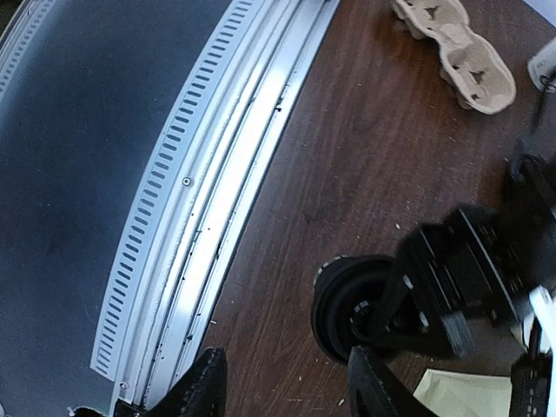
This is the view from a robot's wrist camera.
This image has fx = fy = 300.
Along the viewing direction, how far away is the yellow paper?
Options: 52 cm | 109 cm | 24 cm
24 cm
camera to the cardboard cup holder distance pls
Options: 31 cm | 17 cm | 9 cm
31 cm
